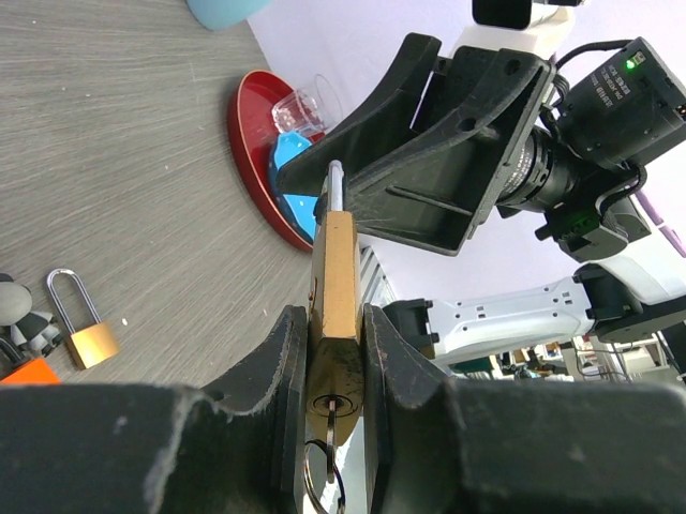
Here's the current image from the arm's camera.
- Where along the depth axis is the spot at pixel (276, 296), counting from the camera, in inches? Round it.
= 21
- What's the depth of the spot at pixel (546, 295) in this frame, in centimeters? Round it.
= 54
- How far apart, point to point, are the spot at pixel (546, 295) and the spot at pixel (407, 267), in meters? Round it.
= 0.37
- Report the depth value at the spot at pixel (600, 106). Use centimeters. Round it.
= 25
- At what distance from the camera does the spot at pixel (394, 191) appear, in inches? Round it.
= 8
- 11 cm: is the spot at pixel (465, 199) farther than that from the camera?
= yes
